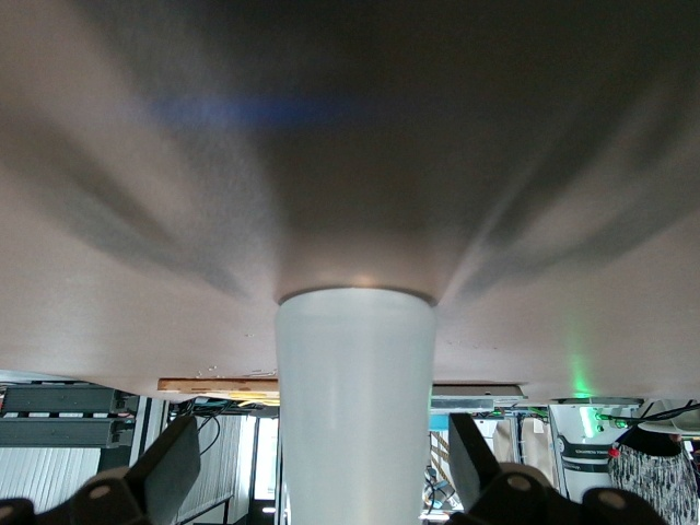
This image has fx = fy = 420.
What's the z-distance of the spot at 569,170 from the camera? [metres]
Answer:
0.081
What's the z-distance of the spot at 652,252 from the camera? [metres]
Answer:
0.120
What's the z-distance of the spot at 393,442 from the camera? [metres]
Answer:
0.147
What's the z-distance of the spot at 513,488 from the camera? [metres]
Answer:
0.101
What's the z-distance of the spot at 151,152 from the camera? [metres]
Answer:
0.076
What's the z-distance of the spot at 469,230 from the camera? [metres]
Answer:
0.108
